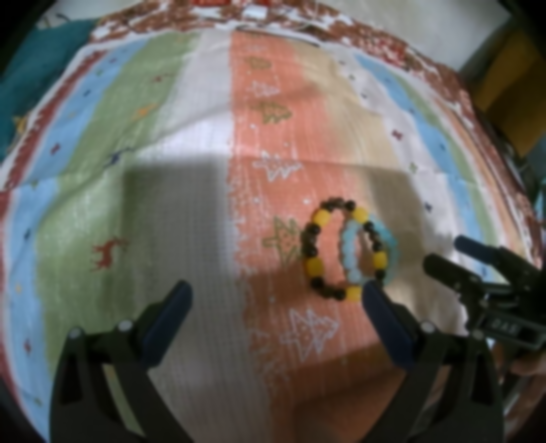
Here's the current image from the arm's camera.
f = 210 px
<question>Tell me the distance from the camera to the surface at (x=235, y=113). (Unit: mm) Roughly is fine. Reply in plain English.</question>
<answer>Somewhere near 176 mm.</answer>
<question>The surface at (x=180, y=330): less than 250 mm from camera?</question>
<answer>Yes</answer>
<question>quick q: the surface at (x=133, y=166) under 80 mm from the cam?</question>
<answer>No</answer>
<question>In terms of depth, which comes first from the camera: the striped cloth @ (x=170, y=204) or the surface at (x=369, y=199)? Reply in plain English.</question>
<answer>The striped cloth @ (x=170, y=204) is closer to the camera.</answer>
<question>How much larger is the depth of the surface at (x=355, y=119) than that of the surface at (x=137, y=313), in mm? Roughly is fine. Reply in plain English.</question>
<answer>About 130 mm.</answer>
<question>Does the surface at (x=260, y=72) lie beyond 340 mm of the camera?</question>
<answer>No</answer>
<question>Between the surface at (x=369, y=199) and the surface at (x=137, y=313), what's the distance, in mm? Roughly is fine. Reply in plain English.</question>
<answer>About 218 mm apart.</answer>
